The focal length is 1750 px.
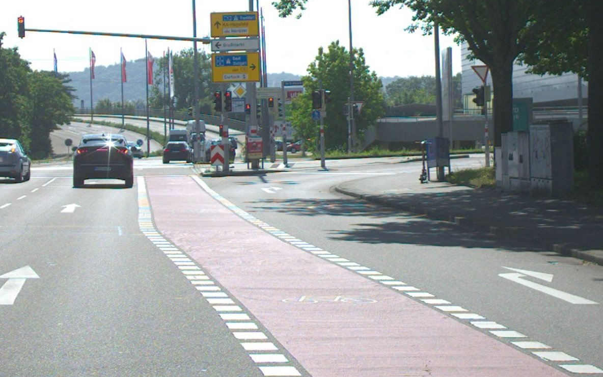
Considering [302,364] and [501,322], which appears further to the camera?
[501,322]

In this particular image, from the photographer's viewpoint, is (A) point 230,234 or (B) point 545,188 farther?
(B) point 545,188

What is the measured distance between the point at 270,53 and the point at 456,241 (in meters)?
44.5

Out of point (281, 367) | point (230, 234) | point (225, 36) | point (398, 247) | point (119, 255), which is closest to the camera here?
point (281, 367)

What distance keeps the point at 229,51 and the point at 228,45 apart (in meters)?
0.22

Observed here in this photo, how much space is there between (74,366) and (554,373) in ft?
10.5

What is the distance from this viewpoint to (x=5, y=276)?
1877 centimetres

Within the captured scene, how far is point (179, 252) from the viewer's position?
22.8 metres

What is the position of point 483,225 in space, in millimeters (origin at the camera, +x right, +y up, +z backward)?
(3133, -636, -30177)

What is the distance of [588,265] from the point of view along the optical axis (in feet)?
70.4

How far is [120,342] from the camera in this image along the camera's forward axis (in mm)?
13103

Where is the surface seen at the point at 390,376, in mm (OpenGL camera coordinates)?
(572, -1204, -11304)

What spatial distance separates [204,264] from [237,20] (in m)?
49.4

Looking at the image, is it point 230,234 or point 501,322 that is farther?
point 230,234

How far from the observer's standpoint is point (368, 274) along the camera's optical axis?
1969 centimetres

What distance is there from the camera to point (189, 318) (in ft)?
48.7

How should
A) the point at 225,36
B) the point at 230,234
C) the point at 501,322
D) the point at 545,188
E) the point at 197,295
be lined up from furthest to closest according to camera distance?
the point at 225,36 → the point at 545,188 → the point at 230,234 → the point at 197,295 → the point at 501,322

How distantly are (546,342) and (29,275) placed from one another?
286 inches

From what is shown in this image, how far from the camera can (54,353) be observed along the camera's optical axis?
12516mm

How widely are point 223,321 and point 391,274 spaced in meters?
5.39

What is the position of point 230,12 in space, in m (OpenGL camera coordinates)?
(-2.83, 7.00, -69.77)

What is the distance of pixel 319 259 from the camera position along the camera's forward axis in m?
22.1

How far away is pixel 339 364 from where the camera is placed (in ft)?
39.2
